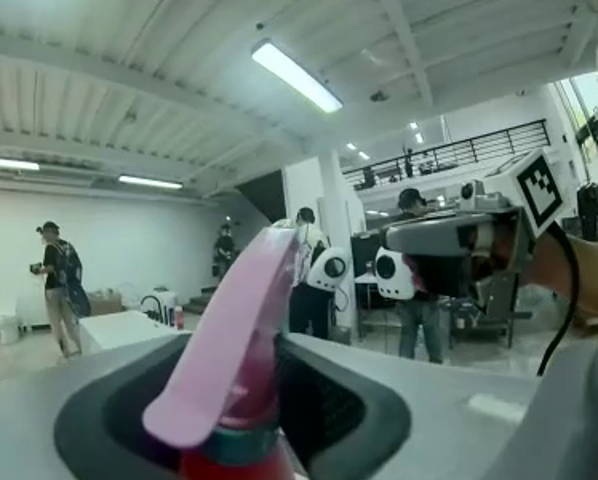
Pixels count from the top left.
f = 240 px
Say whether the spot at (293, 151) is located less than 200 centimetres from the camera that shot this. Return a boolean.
False

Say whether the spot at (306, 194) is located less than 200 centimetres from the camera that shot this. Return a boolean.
False

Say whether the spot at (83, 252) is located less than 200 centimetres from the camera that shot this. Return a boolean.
False

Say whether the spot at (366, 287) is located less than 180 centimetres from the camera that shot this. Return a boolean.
False

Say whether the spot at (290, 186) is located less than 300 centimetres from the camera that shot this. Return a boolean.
False

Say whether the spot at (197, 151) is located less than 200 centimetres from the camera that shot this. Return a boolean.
False

